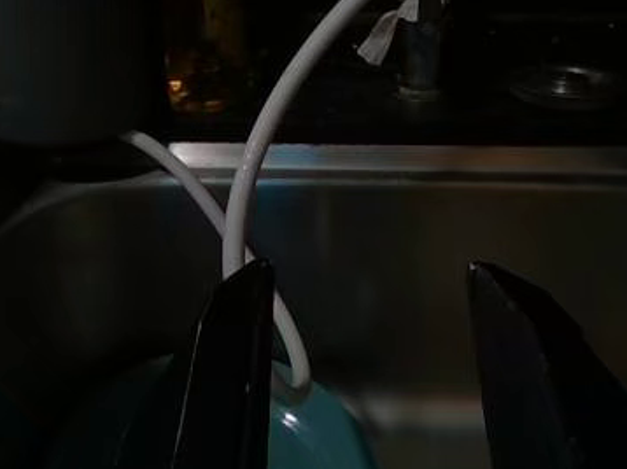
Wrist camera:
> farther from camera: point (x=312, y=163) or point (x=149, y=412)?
point (x=312, y=163)
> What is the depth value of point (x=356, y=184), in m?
roughly 0.447 m
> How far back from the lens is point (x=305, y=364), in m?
roughly 0.412 m
